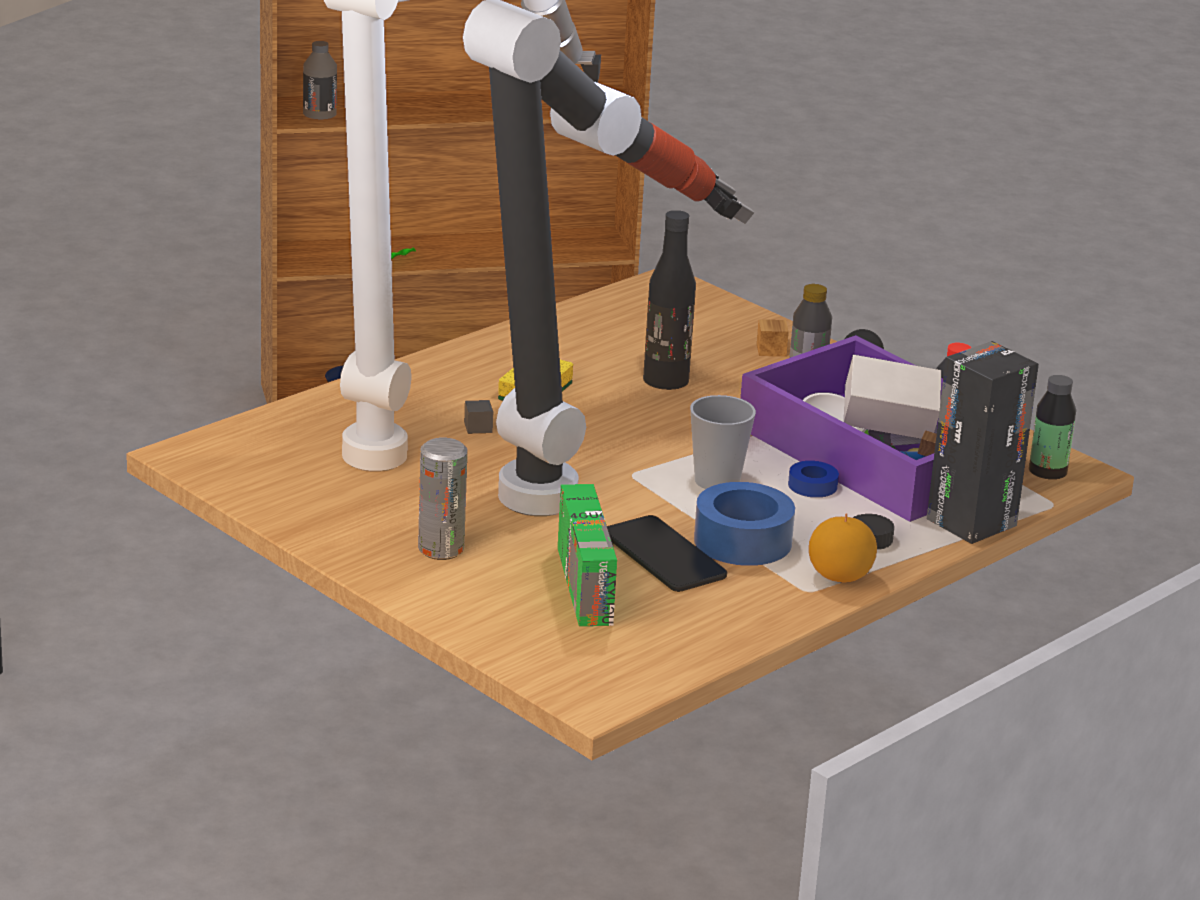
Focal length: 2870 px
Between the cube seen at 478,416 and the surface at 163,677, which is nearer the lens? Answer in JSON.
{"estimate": "cube seen at 478,416"}
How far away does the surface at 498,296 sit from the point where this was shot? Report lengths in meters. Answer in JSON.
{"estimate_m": 5.64}
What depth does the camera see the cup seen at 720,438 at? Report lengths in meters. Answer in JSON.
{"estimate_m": 3.41}
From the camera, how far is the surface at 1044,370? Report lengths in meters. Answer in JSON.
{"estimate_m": 5.85}
